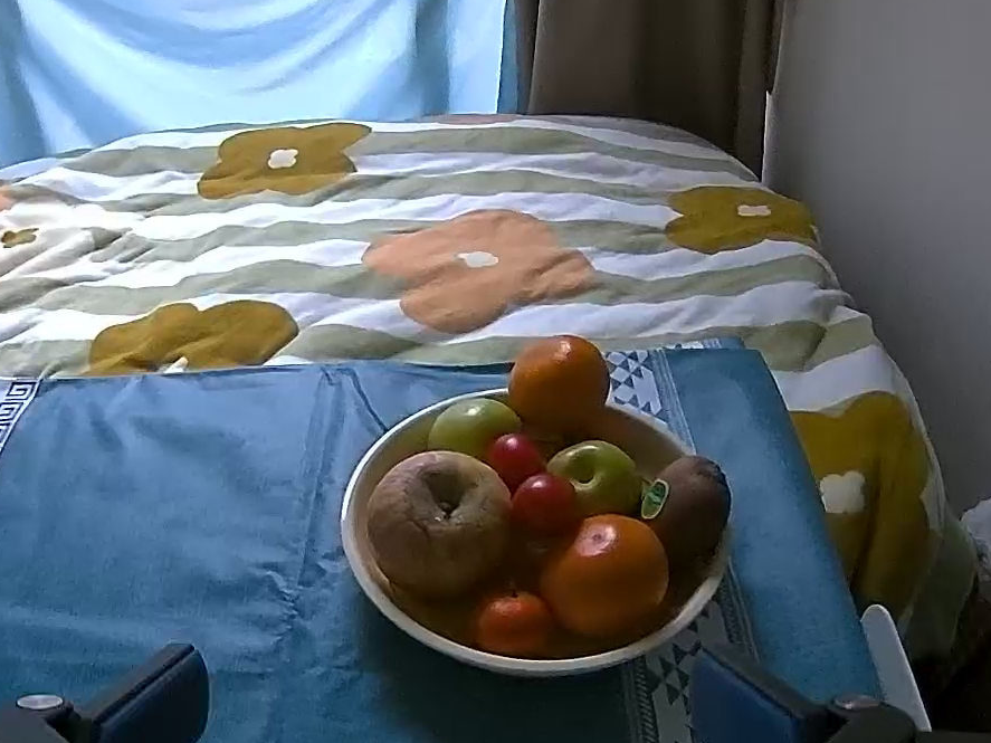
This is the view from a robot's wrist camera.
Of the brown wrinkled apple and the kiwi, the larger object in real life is the brown wrinkled apple.
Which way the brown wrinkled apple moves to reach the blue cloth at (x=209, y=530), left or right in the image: left.
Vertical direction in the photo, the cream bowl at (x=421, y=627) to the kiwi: up.
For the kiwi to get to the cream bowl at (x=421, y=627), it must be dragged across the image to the left.
